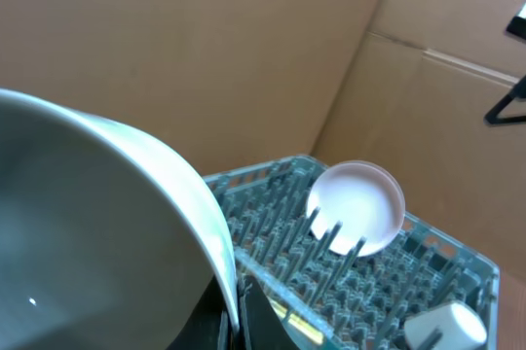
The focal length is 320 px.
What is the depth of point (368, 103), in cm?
104.5
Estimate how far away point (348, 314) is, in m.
0.519
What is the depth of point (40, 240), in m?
0.128
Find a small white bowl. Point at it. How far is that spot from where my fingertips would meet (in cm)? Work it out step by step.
Where the fingertips would meet: at (231, 287), depth ~ 9.5 cm
Small white bowl: at (356, 193), depth ~ 64.7 cm
Ahead = object depth - fingertip depth = 64.7 - 9.5 = 55.2 cm
Right of the fingertips ~ 24.9 cm
Down from the fingertips ~ 0.3 cm
Straight-line distance = sqrt(ahead**2 + right**2 + down**2) = sqrt(55.2**2 + 24.9**2 + 0.3**2) = 60.6 cm
